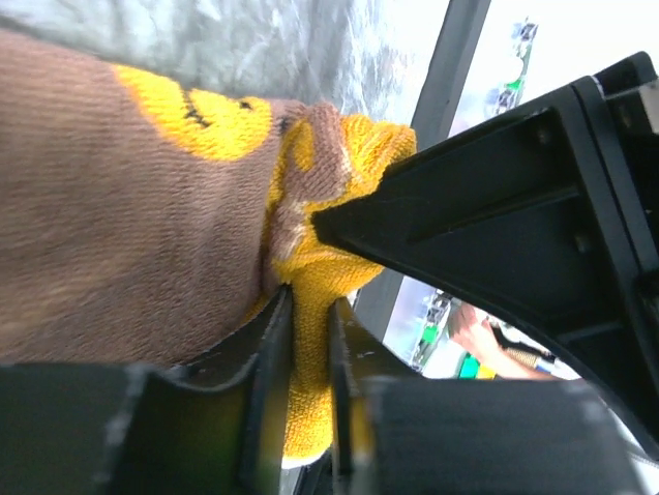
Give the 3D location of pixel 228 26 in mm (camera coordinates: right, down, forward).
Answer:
(-26, -56, 102)

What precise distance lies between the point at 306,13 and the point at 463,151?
6.8 cm

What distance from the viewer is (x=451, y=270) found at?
12.3 centimetres

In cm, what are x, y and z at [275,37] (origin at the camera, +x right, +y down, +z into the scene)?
(-1.6, -6.2, 12.0)

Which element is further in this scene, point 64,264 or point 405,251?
point 405,251

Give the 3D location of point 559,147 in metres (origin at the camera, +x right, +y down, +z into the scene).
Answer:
(0.057, -0.025, 0.100)

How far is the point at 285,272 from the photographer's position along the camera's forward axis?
13.5 cm

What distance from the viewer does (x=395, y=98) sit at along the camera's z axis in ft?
0.760

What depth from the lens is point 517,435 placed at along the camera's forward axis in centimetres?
3.1

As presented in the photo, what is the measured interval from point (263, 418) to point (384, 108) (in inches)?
7.33

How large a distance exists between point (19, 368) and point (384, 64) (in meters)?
0.202

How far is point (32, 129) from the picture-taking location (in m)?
0.060

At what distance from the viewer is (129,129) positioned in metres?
0.072

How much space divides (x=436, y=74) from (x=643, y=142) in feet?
0.703

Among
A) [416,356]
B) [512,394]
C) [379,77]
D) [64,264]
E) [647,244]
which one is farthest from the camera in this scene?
[416,356]

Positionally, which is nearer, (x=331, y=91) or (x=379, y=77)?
(x=331, y=91)

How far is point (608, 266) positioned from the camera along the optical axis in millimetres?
99

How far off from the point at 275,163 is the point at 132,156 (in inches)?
1.85

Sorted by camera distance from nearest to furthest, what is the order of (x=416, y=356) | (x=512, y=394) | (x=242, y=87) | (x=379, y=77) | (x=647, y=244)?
1. (x=512, y=394)
2. (x=647, y=244)
3. (x=242, y=87)
4. (x=379, y=77)
5. (x=416, y=356)

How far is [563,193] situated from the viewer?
10.1 cm

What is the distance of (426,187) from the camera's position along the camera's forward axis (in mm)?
119

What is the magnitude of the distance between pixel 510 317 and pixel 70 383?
0.364ft

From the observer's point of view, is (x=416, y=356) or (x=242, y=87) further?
(x=416, y=356)
